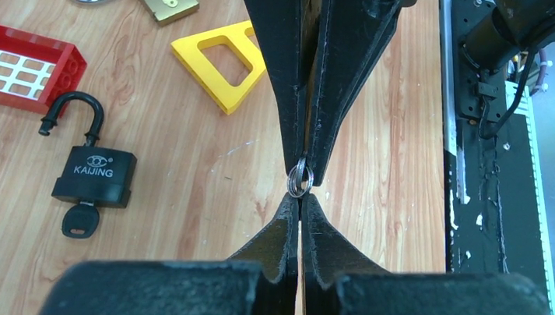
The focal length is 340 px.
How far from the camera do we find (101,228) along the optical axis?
1.022 feet

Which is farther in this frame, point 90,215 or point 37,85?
point 37,85

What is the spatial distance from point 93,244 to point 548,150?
532 mm

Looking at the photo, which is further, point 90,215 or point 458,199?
point 458,199

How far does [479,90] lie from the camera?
0.406m

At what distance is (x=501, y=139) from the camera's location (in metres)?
0.403

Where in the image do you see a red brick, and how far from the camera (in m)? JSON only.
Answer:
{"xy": [64, 72], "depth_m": 0.327}

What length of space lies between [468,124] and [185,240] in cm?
35.7

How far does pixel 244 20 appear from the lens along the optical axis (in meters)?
0.404

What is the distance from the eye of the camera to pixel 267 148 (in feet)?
1.172

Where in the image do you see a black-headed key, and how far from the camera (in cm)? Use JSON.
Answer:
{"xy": [81, 221], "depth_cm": 29.3}

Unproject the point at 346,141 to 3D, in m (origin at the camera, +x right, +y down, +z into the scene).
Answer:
(0.078, -0.018, 0.373)

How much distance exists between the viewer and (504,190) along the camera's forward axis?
0.381 m

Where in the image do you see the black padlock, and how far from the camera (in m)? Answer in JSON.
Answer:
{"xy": [93, 176], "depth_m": 0.299}

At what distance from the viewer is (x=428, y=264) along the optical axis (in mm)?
343

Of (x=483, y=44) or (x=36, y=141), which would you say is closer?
(x=36, y=141)

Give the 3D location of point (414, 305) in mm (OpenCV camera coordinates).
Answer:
(13, 14, 31)

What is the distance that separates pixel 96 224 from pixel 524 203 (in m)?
0.457

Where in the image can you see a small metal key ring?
[300,182]

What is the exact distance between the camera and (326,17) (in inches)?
3.50

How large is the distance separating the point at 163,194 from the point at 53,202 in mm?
93
